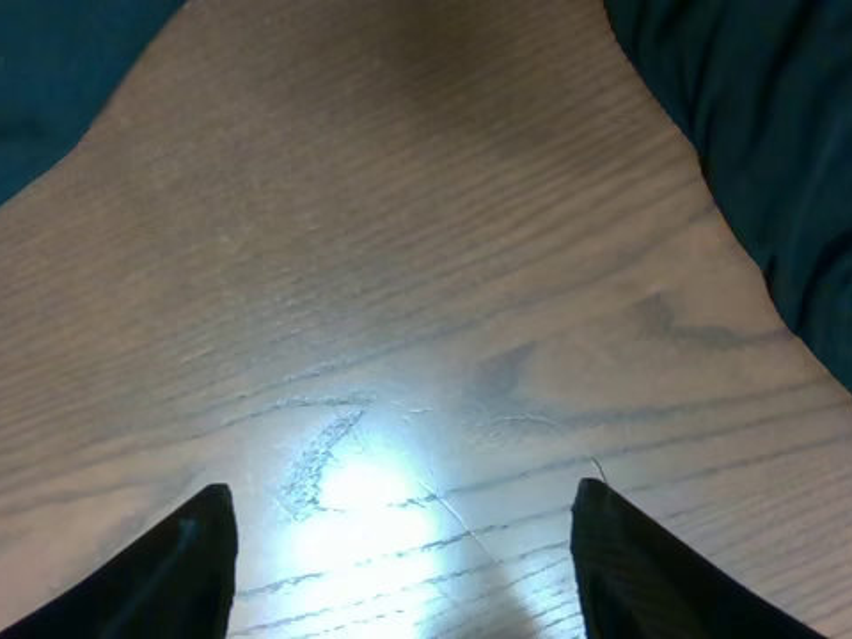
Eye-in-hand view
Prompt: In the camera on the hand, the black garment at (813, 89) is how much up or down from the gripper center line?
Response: 6.0 centimeters up

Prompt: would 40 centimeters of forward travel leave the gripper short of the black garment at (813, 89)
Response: nope

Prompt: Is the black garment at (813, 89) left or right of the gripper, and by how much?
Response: 15.8 centimeters to the right

